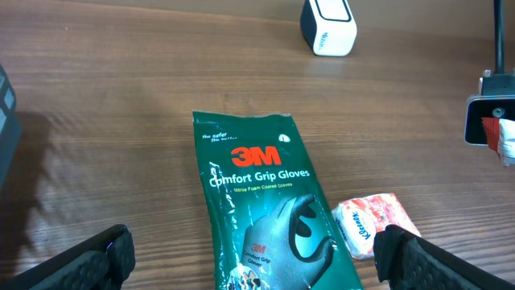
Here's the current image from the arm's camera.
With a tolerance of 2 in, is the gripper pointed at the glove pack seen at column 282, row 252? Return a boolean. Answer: false
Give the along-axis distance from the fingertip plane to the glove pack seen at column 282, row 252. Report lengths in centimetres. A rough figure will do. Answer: 10 cm
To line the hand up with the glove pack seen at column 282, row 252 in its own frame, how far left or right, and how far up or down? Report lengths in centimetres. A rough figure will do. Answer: right 2 cm, down 12 cm
